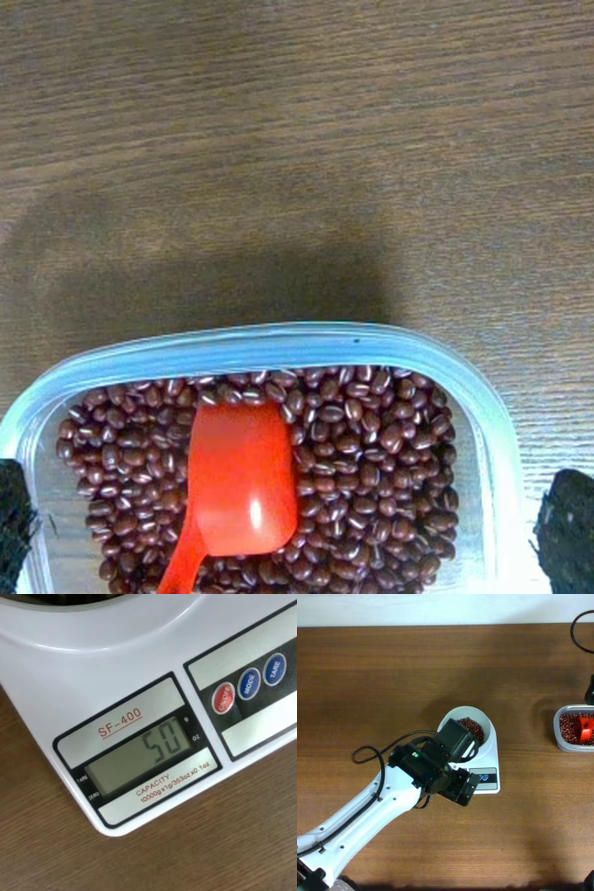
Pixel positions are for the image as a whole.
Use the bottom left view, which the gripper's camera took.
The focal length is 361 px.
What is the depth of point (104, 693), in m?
0.170
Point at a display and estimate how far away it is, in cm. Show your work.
Position in the image: (145, 768)
Opposite edges: (93, 782), (182, 731)
Apparent size = sqrt((182 - 93)^2 + (782 - 731)^2) = 103 px
Physical size ≈ 5.1 cm
Depth = focal length * physical size / apparent size = 361 * 5.1 / 103 = 17.9 cm
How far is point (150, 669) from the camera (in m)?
0.170
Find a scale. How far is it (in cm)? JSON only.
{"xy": [250, 707], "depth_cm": 18.1}
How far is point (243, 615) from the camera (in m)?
0.169
